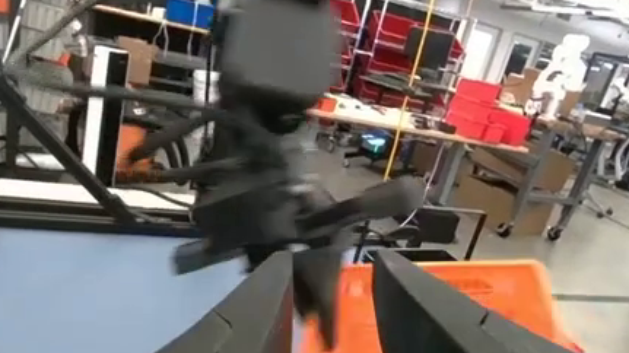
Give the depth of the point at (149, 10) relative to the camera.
It's about 4.087 m away.
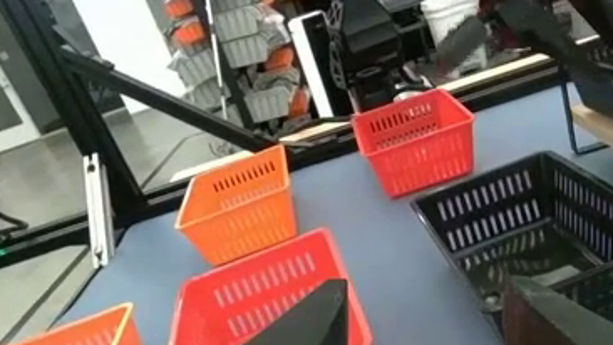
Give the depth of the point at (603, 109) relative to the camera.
It's about 0.415 m away.
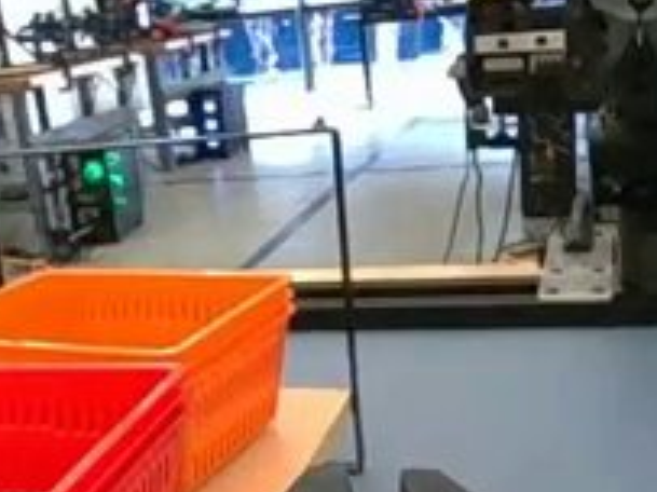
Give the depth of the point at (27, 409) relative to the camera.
It's about 0.398 m away.
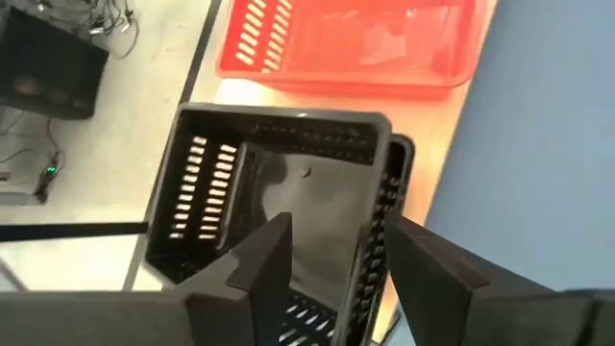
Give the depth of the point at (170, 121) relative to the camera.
It's about 1.595 m away.
